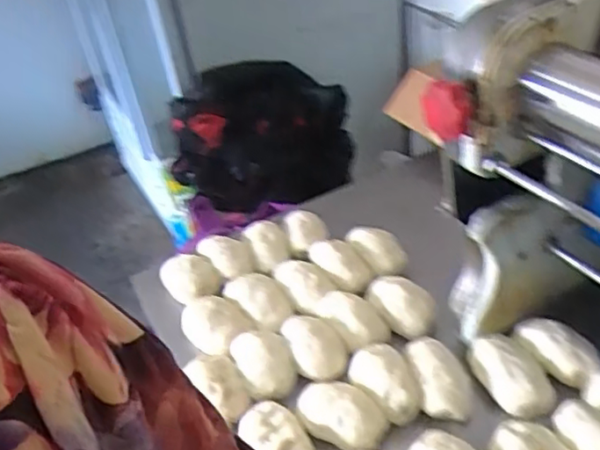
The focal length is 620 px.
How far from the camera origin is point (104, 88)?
216.8 cm

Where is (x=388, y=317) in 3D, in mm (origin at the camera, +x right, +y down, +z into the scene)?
(98, 102, 688)

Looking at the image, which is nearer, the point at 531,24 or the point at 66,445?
the point at 66,445

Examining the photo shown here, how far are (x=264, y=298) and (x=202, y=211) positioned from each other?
0.289 metres

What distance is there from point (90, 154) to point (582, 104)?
2369 millimetres

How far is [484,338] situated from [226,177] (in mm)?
600

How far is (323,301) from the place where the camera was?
0.699 meters

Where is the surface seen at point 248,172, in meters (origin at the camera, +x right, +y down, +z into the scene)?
(-0.090, -0.091, 1.087)

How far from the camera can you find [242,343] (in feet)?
2.165

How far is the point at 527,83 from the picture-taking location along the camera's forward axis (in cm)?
46.3

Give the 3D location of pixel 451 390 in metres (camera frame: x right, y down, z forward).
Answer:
(0.143, 0.157, 0.591)

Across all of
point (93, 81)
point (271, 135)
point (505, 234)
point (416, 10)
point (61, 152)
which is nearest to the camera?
point (505, 234)

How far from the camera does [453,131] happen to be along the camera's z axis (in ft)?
1.504

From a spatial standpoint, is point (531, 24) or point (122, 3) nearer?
point (531, 24)

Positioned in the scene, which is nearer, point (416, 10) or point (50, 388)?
point (50, 388)

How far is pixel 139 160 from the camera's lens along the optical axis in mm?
2166

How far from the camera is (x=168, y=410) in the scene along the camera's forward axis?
23.0 cm

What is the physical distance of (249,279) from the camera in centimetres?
75.3

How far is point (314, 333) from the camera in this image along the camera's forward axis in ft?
2.218

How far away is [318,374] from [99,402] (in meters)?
0.451

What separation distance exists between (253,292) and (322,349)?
4.56 inches

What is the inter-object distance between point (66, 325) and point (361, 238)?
584 millimetres

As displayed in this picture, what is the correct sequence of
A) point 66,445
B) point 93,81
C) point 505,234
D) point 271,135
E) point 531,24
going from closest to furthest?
point 66,445 < point 531,24 < point 505,234 < point 271,135 < point 93,81
